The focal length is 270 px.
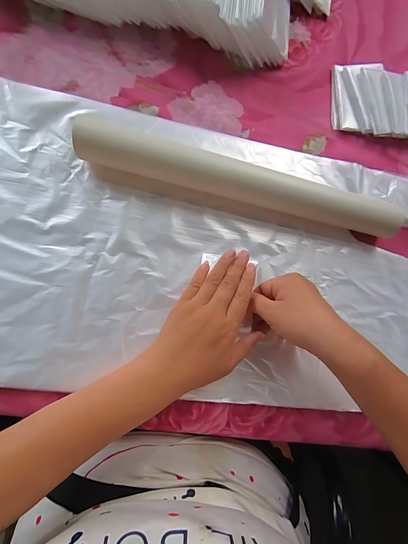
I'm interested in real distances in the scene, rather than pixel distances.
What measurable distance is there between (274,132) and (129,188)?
18.9 cm

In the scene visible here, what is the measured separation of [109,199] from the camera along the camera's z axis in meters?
0.303

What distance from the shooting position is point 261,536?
0.614 ft

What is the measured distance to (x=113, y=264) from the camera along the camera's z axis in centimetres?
29.7

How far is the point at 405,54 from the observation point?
37.2 centimetres

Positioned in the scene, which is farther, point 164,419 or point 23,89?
point 23,89

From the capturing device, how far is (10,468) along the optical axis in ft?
0.629

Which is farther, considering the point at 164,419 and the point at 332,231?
the point at 332,231

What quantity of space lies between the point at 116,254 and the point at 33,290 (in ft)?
0.290

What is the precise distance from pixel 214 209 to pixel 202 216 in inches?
0.64

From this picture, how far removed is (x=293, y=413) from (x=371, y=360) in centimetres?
13.3

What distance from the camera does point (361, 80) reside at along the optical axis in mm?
350

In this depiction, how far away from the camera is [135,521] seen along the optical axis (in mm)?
190

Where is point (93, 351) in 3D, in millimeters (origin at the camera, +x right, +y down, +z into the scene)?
(-114, 86, 282)

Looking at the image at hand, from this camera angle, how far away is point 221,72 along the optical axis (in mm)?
347

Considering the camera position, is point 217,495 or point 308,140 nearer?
point 217,495

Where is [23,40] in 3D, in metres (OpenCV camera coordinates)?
(-0.186, -0.237, 0.329)

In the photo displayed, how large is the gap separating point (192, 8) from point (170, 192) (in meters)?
0.182

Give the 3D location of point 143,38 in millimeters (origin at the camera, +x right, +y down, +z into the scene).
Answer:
(-64, -256, 339)

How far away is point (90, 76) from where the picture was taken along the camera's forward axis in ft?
1.084

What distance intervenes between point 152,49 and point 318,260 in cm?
30.6

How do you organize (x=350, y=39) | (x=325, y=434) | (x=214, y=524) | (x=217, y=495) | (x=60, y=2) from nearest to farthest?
(x=214, y=524), (x=217, y=495), (x=325, y=434), (x=60, y=2), (x=350, y=39)

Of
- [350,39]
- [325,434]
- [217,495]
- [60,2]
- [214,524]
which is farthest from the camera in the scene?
[350,39]
